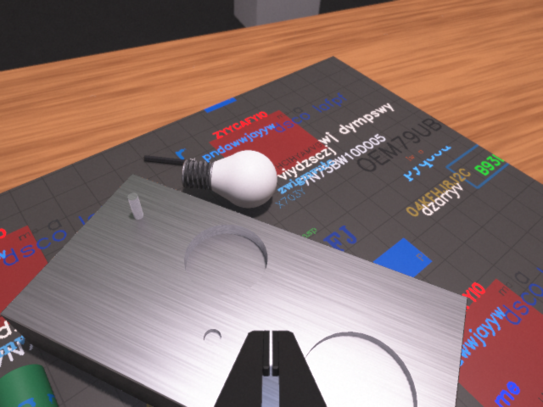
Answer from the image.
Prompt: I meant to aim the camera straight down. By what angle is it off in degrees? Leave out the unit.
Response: 41

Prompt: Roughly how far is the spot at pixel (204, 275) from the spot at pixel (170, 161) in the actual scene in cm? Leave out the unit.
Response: 10

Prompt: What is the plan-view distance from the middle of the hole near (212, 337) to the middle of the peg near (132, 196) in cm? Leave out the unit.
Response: 7

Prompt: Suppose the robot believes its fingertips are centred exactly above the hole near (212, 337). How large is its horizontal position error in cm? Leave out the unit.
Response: 2

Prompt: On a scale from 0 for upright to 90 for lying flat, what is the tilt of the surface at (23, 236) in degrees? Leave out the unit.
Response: 90

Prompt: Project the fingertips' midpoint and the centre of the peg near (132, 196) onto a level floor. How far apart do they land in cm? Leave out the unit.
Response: 9

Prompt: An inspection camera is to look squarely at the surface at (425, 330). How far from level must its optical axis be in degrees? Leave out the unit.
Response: 90

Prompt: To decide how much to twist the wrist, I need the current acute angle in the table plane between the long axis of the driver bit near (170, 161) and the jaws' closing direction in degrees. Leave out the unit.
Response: 6

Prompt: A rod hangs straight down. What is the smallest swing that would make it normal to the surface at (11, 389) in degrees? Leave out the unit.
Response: 8

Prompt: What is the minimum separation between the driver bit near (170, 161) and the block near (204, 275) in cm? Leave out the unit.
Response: 4

